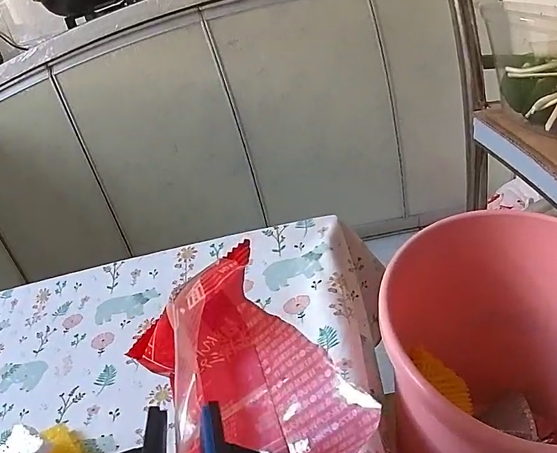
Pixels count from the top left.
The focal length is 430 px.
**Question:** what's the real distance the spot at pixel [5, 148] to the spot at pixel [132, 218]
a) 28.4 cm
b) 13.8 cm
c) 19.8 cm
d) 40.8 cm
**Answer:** d) 40.8 cm

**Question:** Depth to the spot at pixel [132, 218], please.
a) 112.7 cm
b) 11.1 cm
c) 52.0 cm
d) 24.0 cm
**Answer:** a) 112.7 cm

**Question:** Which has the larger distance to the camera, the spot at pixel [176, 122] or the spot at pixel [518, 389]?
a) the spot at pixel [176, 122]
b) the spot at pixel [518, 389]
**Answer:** a) the spot at pixel [176, 122]

